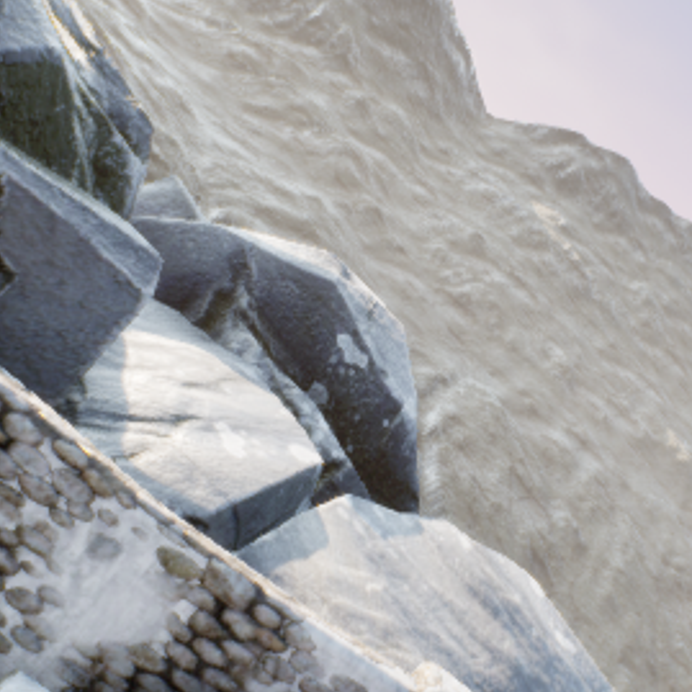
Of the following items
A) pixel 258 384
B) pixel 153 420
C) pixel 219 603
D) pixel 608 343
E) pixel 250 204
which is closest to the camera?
pixel 219 603

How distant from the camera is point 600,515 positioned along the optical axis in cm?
4433

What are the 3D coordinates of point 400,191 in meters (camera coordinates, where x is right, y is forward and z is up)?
(4.64, 66.09, 12.54)

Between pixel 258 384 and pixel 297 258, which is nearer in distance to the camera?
pixel 258 384

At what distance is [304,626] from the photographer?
315 inches

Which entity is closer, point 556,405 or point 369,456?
point 369,456

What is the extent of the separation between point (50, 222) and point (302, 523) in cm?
517

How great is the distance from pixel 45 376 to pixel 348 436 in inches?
304

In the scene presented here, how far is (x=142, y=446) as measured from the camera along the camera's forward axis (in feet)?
35.0

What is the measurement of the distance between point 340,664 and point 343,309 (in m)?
10.1

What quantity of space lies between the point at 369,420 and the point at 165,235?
5.59 m

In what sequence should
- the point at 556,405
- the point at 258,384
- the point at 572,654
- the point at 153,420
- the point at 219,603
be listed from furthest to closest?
the point at 556,405
the point at 572,654
the point at 258,384
the point at 153,420
the point at 219,603

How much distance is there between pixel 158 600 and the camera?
7.93 meters

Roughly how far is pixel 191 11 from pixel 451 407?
131 feet

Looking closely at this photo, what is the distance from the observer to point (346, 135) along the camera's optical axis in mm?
64985

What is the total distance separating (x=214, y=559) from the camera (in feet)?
26.1

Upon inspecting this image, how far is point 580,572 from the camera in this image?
127 feet

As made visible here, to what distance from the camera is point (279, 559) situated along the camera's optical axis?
10652 millimetres

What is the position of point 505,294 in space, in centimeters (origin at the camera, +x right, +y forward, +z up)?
(1245, 6206, 400)

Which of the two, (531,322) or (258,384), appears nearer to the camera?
(258,384)

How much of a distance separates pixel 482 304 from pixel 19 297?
163 ft

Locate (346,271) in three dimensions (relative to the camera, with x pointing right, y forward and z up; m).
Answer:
(0.09, 18.62, 1.70)

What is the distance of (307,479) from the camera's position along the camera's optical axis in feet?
41.2
